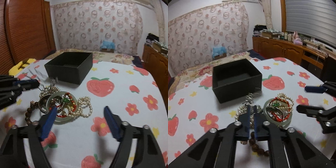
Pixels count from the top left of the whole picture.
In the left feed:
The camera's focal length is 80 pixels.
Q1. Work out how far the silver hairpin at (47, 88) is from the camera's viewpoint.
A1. 0.214 m.

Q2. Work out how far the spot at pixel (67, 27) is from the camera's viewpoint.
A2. 1.734 m.

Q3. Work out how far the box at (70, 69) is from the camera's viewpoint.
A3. 0.208 m.

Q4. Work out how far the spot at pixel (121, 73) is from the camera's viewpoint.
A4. 0.267 m.

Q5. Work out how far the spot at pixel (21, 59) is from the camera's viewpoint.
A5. 0.747 m.

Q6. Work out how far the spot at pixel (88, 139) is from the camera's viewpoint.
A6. 0.118 m.

